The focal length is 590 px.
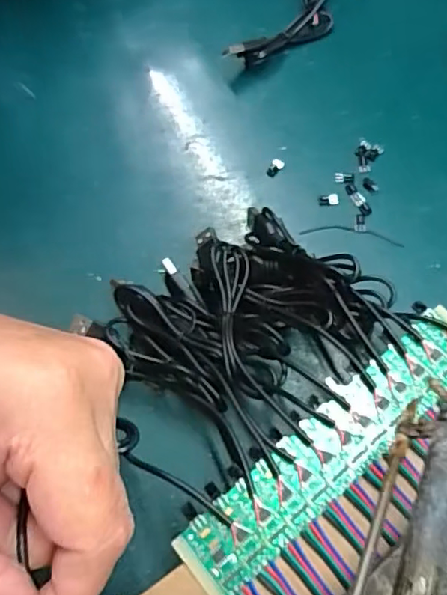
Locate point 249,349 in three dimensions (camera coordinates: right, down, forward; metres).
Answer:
(0.014, 0.027, 0.313)

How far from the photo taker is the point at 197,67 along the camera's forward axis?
421 mm

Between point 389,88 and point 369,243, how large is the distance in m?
0.134

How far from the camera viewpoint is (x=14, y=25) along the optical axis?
0.443 m

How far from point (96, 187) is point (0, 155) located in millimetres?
73

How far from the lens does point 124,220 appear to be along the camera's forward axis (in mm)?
368

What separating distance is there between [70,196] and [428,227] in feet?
0.739

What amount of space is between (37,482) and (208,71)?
33.6cm

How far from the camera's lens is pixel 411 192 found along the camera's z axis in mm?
361

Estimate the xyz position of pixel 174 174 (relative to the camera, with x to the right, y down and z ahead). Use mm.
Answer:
(-32, -81, 385)

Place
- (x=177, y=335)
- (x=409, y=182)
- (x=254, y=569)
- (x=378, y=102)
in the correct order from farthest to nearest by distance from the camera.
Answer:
(x=378, y=102) → (x=409, y=182) → (x=177, y=335) → (x=254, y=569)

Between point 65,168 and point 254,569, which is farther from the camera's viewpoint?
point 65,168

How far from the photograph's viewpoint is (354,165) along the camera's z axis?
373 mm

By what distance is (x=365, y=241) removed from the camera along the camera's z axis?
350 millimetres

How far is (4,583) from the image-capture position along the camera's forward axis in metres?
0.168

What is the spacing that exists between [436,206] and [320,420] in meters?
0.168

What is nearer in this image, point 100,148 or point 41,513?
point 41,513

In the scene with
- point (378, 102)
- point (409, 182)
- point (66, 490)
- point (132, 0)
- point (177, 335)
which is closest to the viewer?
point (66, 490)

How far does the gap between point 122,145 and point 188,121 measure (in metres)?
0.048

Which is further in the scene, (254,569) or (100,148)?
(100,148)

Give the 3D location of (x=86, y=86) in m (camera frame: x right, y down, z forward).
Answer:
(-0.097, -0.152, 0.422)

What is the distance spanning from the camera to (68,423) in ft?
0.540

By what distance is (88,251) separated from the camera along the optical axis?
0.358m
